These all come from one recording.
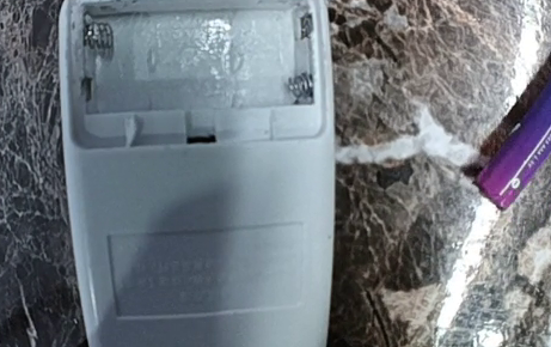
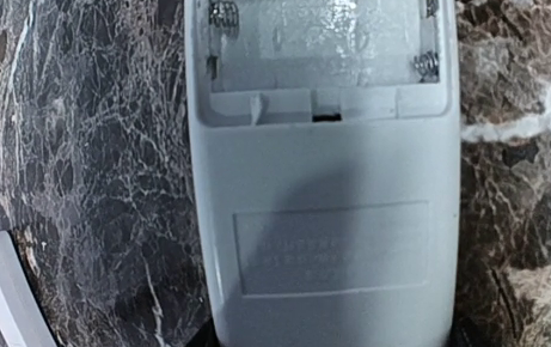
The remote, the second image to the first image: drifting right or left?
left
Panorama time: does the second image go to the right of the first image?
no
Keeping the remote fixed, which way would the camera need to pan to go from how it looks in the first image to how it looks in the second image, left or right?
left
